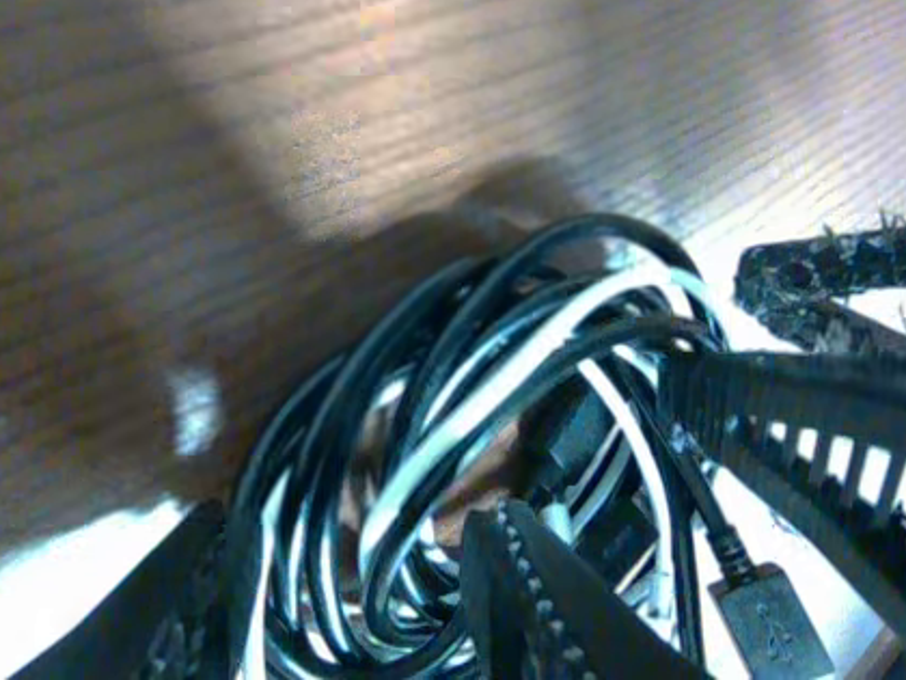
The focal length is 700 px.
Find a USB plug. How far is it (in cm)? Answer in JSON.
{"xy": [771, 612], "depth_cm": 12.5}
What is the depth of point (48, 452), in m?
0.09
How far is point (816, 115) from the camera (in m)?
0.20
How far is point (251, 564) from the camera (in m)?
0.10
